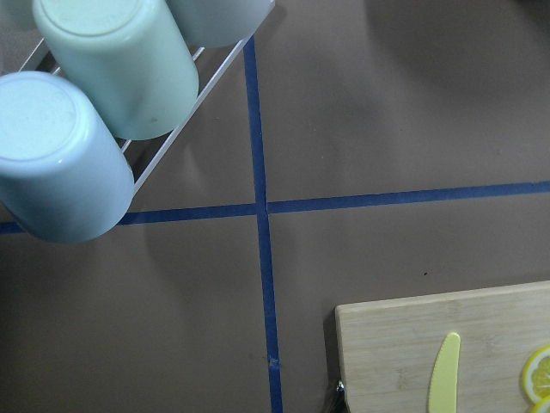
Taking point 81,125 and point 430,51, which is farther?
point 430,51

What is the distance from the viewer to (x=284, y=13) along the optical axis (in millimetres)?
326

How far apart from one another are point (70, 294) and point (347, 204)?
0.241 meters

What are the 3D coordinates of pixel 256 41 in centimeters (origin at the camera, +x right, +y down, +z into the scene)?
(-1.5, -13.7, 32.7)

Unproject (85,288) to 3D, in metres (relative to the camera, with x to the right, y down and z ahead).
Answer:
(-0.157, 0.066, 0.330)

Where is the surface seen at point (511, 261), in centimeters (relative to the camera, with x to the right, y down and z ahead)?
(19.8, 4.5, 33.5)

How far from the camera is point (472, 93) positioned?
1.084 feet

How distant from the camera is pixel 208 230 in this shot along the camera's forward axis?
0.331 m

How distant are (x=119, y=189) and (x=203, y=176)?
0.110 meters

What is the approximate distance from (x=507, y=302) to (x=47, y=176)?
1.101ft

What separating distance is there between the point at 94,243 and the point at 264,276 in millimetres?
142

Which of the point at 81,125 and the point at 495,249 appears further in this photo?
the point at 495,249

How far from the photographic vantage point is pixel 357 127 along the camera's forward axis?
0.330 m

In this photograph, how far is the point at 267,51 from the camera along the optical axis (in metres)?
0.327

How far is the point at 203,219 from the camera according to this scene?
0.330m

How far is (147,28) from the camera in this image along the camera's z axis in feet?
0.590

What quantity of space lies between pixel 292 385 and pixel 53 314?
0.679 feet

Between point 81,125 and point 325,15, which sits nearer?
point 81,125

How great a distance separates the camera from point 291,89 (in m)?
0.329

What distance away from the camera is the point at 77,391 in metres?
0.332

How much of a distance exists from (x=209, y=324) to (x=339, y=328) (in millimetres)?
107
